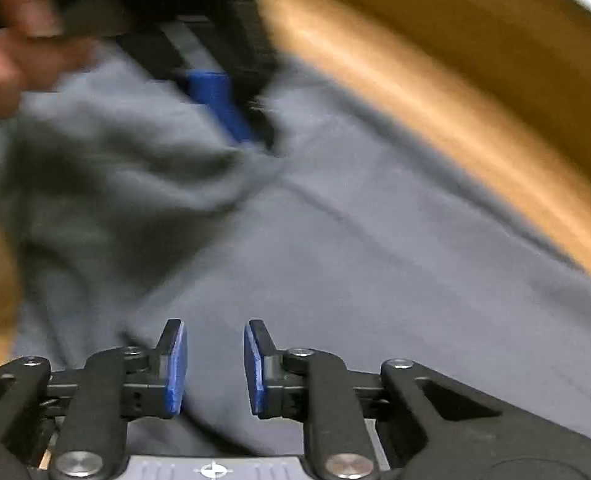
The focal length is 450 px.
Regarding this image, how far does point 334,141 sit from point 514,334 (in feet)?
0.601

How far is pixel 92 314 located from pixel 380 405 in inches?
7.41

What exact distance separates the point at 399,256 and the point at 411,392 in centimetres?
20.3

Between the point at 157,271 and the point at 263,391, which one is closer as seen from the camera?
the point at 263,391

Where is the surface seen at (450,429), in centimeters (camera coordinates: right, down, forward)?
(2.7, 3.1, 6.9)

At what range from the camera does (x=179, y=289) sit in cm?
24.8

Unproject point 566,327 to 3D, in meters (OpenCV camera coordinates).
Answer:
(0.188, 0.059, 0.271)

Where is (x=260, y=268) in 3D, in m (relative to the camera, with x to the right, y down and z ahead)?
(-0.020, 0.016, 0.263)

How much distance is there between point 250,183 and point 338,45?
0.194 m

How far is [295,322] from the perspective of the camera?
24.7cm

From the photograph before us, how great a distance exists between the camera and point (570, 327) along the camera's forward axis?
0.271 m

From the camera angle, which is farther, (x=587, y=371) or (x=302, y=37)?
(x=302, y=37)

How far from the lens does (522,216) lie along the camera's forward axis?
31.8 cm

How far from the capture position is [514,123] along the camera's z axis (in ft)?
1.211

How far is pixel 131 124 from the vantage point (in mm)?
311

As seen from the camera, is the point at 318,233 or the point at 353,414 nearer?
the point at 353,414

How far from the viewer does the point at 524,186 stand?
341mm

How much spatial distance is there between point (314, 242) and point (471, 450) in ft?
0.716

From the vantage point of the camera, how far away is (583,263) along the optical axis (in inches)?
12.16

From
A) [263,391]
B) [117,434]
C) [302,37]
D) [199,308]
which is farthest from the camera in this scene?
[302,37]

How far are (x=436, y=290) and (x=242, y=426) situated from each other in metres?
0.140

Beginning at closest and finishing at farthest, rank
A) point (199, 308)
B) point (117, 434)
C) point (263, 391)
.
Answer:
point (117, 434), point (263, 391), point (199, 308)

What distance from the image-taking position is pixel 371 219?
0.967 ft
